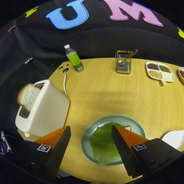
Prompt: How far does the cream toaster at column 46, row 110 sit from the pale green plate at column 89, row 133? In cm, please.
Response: Roughly 17.0 cm.

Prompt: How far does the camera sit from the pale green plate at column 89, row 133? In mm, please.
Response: Roughly 253 mm.

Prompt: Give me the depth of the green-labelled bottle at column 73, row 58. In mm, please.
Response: Roughly 472 mm.

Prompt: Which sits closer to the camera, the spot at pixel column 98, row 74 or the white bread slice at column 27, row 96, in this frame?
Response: The white bread slice at column 27, row 96.

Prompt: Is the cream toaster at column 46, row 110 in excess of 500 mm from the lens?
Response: No.

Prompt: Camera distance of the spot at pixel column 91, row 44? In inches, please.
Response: Roughly 21.6 in.

